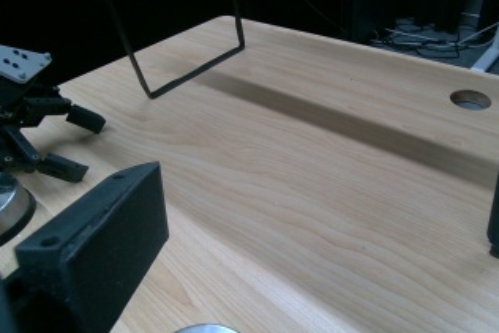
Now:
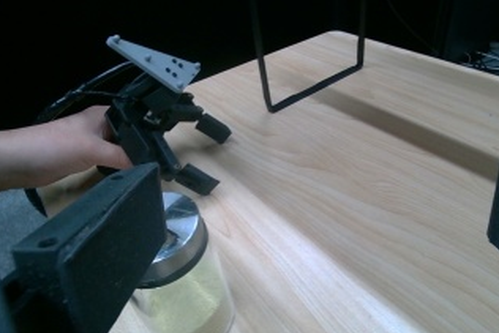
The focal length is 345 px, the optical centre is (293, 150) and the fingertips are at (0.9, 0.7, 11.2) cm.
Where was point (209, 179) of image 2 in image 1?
[75, 165]
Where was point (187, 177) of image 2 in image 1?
[49, 166]
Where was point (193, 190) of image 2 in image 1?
[60, 178]
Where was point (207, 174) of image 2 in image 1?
[74, 161]
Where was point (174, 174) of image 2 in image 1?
[35, 165]
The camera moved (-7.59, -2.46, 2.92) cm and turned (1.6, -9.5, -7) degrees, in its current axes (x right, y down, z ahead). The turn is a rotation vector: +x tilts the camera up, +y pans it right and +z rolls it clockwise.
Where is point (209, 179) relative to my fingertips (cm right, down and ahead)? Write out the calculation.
In image 1: (75, 165)
Lens distortion: small
Corrected for the turn = (75, 165) rotated by (-1.6, 9.5, 7) degrees = (147, 152)
Disparity in x = 147 - 209 = -62 px
Pixels from centre = 147 - 293 = -146 px
Depth = (focal length × move right - pixels from centre × move ahead) / disparity = (345 × (-7.59) - (-146) × 2.92) / (-62) = (-2618.55 - (-426.32)) / (-62) = -2192.23 / (-62) = 35.4 cm
Right of the camera = (x - centre x) × depth / focal length = (209 - 293) × 35.4 / 345 = -8.6 cm
Down from the camera = (y - centre y) × depth / focal length = (179 - 150) × 35.4 / 345 = 3.0 cm
From the fingertips = (right, down, depth) - fingertips = (-8.6, 3.0, 35.4) - (0.9, 0.7, 11.2) = (-9.5, 2.3, 24.2) cm
Would closing now pinch that exact spot? no
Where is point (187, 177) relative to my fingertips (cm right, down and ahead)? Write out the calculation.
In image 1: (49, 166)
Lens distortion: small
Corrected for the turn = (49, 166) rotated by (-1.6, 9.5, 7) degrees = (126, 150)
Disparity in x = 126 - 187 = -61 px
Pixels from centre = 126 - 293 = -167 px
Depth = (focal length × move right - pixels from centre × move ahead) / disparity = (345 × (-7.59) - (-167) × 2.92) / (-61) = (-2618.55 - (-487.64)) / (-61) = -2130.91 / (-61) = 34.9 cm
Right of the camera = (x - centre x) × depth / focal length = (187 - 293) × 34.9 / 345 = -10.7 cm
Down from the camera = (y - centre y) × depth / focal length = (177 - 150) × 34.9 / 345 = 2.7 cm
From the fingertips = (right, down, depth) - fingertips = (-10.7, 2.7, 34.9) - (0.9, 0.7, 11.2) = (-11.6, 2.0, 23.7) cm
Would closing now pinch that exact spot? no
